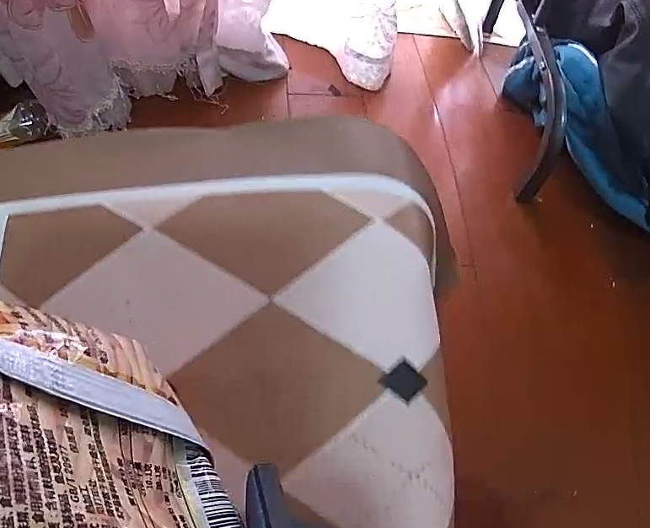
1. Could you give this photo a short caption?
Printed package on a diamond-patterned surface
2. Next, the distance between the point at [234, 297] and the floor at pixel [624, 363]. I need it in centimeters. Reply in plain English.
The point at [234, 297] and the floor at pixel [624, 363] sit about 68cm from each other.
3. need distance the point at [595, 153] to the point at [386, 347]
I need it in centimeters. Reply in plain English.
The distance from the point at [595, 153] to the point at [386, 347] is 66cm.
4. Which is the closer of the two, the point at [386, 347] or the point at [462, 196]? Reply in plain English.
For the point at [386, 347] versus the point at [462, 196], closer to the camera is the point at [386, 347].
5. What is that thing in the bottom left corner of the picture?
It is a plastic package covered in printed text, with a pale strip across it and a barcode on its side.
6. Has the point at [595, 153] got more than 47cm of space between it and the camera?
Yes
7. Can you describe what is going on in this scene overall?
The view looks down at a padded-looking surface with a brown, beige and white diamond pattern, standing over a reddish-brown wooden floor. A printed package rests at the lower left. Pink lacy fabric hangs at the upper left, and dark and blue fabric can be seen near a dark curved leg at the upper right.
